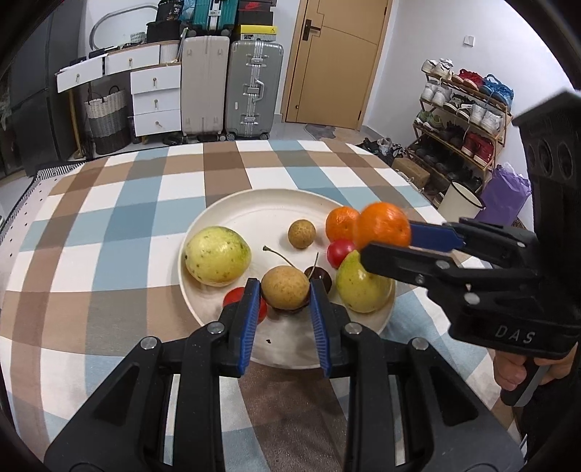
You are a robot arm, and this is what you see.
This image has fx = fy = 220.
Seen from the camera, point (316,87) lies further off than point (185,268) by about 66.4 inches.
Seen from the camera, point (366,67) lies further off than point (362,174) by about 54.1 inches.
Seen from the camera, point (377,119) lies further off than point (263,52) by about 44.4 inches.
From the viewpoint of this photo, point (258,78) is 44.4 inches away.
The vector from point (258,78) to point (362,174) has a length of 44.3 inches.
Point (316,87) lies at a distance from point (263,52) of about 39.9 inches.
